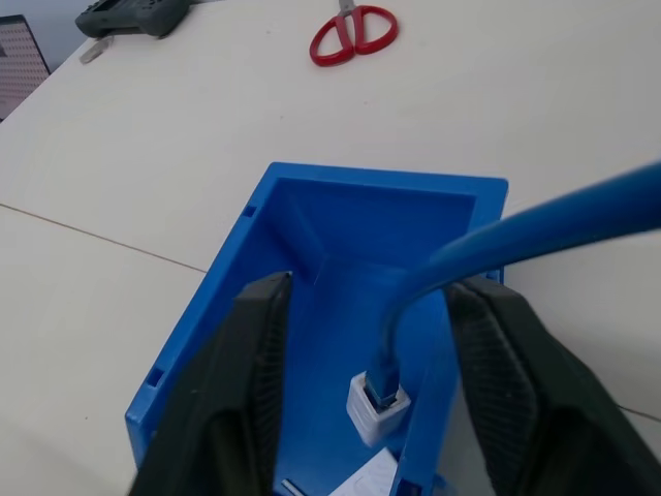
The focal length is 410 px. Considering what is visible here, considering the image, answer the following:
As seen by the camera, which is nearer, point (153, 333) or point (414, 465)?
point (414, 465)

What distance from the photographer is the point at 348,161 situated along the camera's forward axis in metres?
0.319

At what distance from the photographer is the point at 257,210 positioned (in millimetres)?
205

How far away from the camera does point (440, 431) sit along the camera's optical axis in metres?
0.128

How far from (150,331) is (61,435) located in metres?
0.087

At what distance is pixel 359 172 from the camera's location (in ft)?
0.640

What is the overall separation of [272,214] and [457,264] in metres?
0.161

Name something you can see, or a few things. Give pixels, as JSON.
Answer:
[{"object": "thin blue cable", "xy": [537, 228]}]

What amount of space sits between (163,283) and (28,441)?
138mm

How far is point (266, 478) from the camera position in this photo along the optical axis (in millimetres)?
70

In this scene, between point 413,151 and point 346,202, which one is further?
point 413,151

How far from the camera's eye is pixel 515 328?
69 millimetres

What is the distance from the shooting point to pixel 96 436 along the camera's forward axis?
0.264 meters

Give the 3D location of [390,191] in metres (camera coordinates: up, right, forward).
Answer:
(0.026, 0.029, 0.184)

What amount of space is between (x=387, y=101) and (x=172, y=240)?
21.6 cm

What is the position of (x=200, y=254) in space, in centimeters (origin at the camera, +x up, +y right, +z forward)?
(-0.5, -9.9, 32.0)

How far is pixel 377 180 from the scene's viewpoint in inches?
7.37

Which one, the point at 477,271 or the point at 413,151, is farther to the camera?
the point at 413,151
